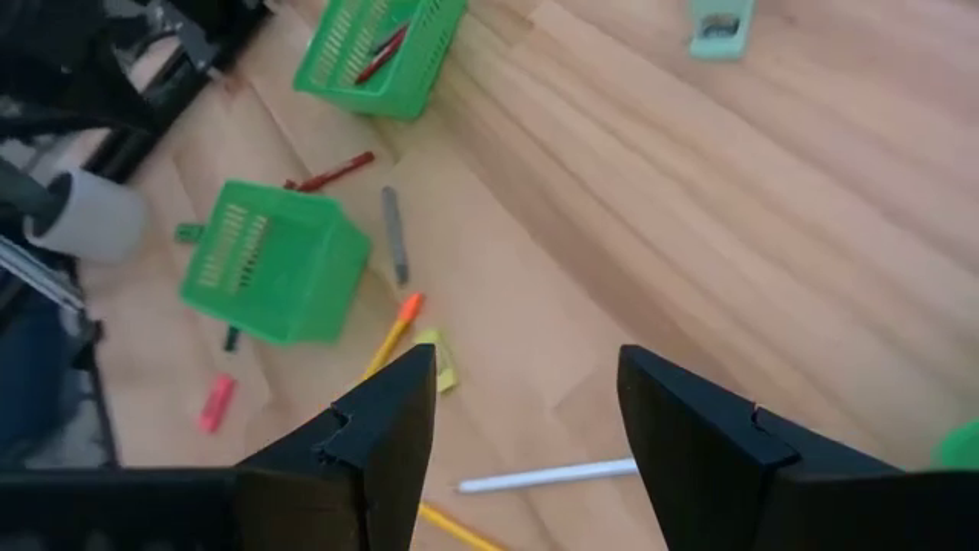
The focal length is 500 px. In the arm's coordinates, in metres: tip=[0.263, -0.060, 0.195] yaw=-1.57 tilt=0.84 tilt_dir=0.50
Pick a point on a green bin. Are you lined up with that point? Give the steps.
Green bin: pixel (280, 254)
Where the gripper would land, going straight down: (674, 423)
Error right in the image ≈ -0.322 m
Error up in the image ≈ 0.159 m
Image right, in the arm's axes = (cos(yaw), sin(yaw)) = (cos(-1.57), sin(-1.57)) = (0.001, -1.000)
Image up, in the arm's axes = (-sin(yaw), cos(yaw)) = (1.000, 0.001)
Move = error right · image right + error up · image up = -0.322 · (0.001, -1.000) + 0.159 · (1.000, 0.001) = (0.159, 0.322) m
New position = tip + move = (0.263, -0.060) + (0.159, 0.322) = (0.422, 0.262) m
Distance to move = √(0.159² + 0.322²) = 0.359 m
Lined up (within 0.02 m)? 0.359 ≥ 0.02, so no
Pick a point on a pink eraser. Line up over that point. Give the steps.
Pink eraser: pixel (222, 389)
Where the gripper would land, going straight down: (674, 423)
Error right in the image ≈ -0.374 m
Error up in the image ≈ 0.040 m
Image right, in the arm's axes = (cos(yaw), sin(yaw)) = (cos(-1.57), sin(-1.57)) = (0.001, -1.000)
Image up, in the arm's axes = (-sin(yaw), cos(yaw)) = (1.000, 0.001)
Move = error right · image right + error up · image up = -0.374 · (0.001, -1.000) + 0.040 · (1.000, 0.001) = (0.040, 0.374) m
New position = tip + move = (0.263, -0.060) + (0.040, 0.374) = (0.303, 0.314) m
Distance to move = √(0.040² + 0.374²) = 0.376 m
Lined up to begin with (within 0.02 m)? 0.376 ≥ 0.02, so no
